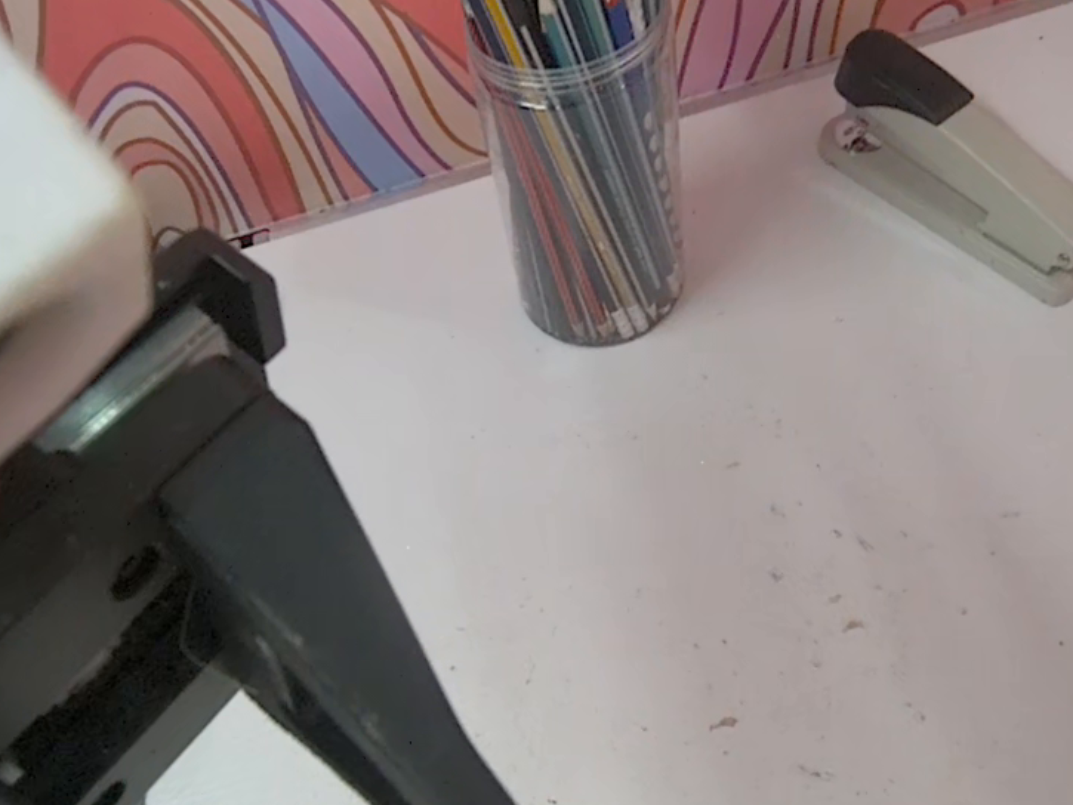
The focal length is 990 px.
What would you say the width of the pencil cup is? Answer in a sentence.
The width of the pencil cup is 7.7 centimetres.

Give the depth of the grey stapler relative to the camera. Answer in a sentence.
From the lens, the grey stapler is about 47.4 centimetres away.

